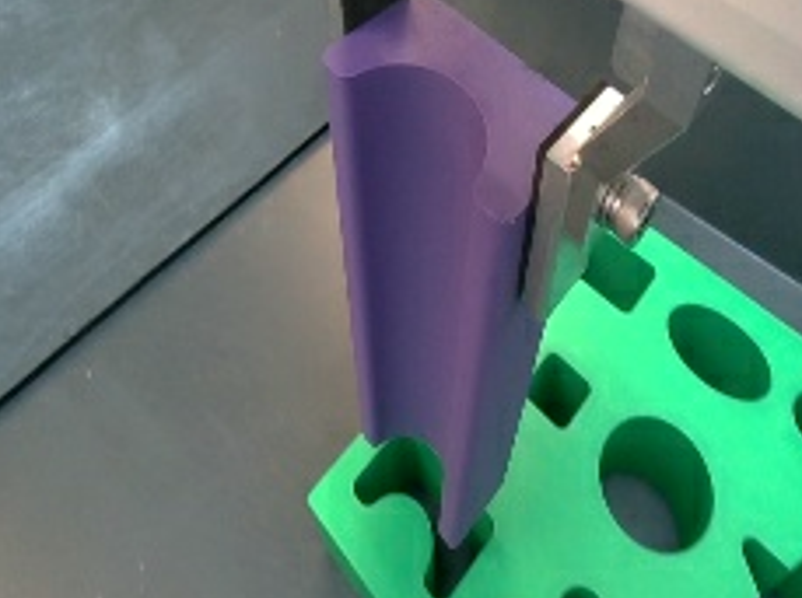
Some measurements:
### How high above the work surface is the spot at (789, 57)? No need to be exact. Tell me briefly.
Measured up from the work surface, the spot at (789, 57) is at 26 centimetres.

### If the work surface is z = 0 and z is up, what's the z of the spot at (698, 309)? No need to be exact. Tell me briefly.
Relative to the work surface, the height of the spot at (698, 309) is 5 centimetres.

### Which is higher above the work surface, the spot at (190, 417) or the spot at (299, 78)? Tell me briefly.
Of the spot at (190, 417) and the spot at (299, 78), the spot at (299, 78) is higher.

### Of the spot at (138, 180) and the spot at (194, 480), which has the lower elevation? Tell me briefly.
Of the spot at (138, 180) and the spot at (194, 480), the spot at (194, 480) is lower.

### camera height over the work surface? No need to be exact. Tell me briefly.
The camera is 30 centimetres above the work surface.

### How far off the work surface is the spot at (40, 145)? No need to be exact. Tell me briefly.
Relative to the work surface, the height of the spot at (40, 145) is 7 centimetres.

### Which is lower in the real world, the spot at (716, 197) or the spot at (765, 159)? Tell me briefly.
The one that's lower is the spot at (716, 197).

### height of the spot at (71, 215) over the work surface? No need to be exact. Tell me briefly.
The spot at (71, 215) is 4 centimetres above the work surface.

